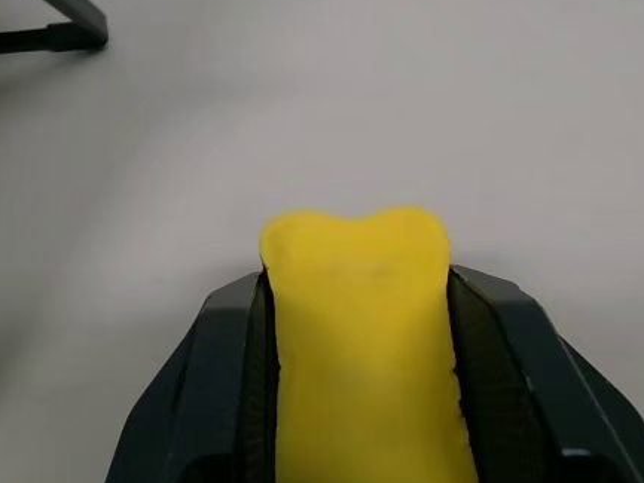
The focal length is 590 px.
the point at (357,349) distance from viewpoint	0.089 m.
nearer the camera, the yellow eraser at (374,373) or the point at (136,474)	The point at (136,474).
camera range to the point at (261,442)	0.070 m.
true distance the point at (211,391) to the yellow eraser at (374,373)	0.030 m.
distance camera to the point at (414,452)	0.082 m.
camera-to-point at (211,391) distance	0.065 m.
